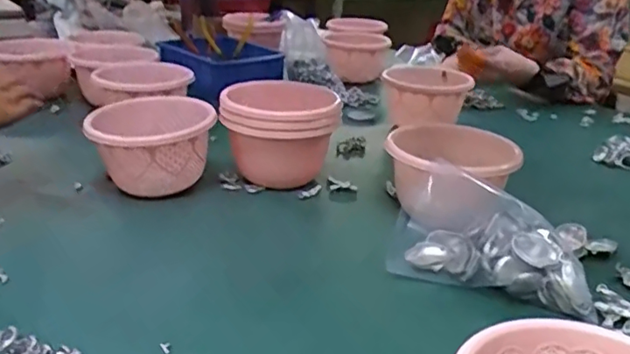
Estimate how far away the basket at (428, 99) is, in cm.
99.3
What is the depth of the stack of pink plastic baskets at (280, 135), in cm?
75.4
